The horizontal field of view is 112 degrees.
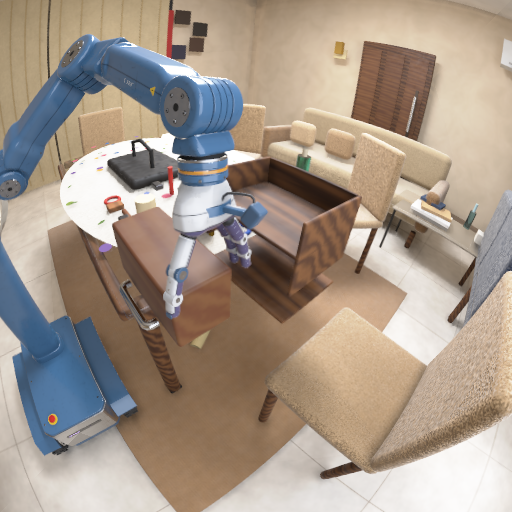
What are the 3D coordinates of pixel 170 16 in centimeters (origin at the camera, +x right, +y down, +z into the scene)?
(-132.6, -371.4, 268.9)

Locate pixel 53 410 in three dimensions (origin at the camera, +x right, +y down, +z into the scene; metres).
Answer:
(-0.801, 0.611, 0.684)

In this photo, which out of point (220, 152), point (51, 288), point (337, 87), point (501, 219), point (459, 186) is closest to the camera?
point (220, 152)

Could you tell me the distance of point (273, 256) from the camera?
2.555 feet

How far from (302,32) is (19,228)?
5073 mm

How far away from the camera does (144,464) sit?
0.79m

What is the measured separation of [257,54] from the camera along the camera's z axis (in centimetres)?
416.5

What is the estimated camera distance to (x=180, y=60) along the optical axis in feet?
11.38

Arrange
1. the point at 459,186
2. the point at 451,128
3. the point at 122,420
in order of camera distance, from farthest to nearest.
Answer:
the point at 459,186, the point at 451,128, the point at 122,420

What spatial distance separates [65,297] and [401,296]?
94.66 inches

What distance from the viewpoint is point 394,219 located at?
274.1 centimetres

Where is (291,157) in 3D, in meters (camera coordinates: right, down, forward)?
(0.417, -1.158, 2.908)

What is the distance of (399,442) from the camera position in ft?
1.48

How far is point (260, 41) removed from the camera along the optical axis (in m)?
3.96

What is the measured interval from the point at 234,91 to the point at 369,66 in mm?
3841

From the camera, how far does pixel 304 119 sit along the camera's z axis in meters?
3.27

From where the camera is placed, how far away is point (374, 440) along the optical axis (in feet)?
1.89

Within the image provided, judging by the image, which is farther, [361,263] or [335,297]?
[361,263]

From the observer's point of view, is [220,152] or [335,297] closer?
[220,152]

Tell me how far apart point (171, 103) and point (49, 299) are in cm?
185.2

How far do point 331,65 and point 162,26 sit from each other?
2715mm

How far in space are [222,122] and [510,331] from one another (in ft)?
1.95

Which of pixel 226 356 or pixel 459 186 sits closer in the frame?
pixel 226 356
